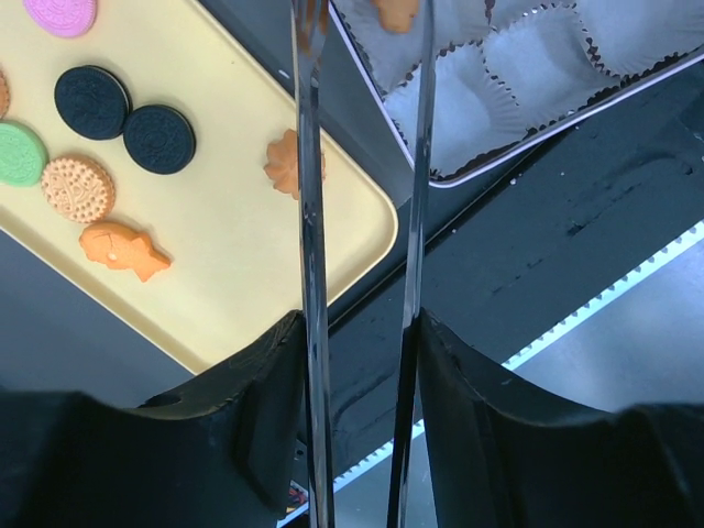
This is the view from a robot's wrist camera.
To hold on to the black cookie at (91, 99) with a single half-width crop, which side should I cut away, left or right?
Right
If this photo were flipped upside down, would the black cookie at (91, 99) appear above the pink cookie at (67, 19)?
Yes
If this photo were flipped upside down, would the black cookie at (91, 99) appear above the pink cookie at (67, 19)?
Yes
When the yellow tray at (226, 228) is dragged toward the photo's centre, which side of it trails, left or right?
Left
